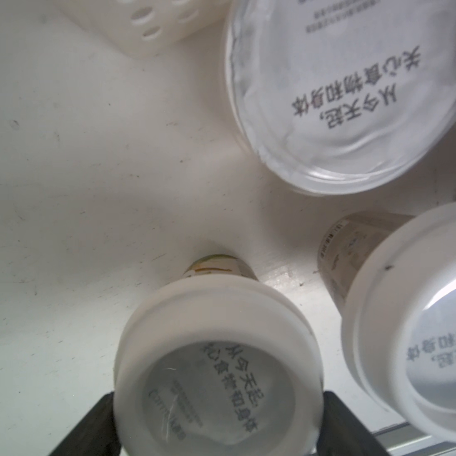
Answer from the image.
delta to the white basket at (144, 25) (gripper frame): left by 3 cm, up by 11 cm and forward by 6 cm
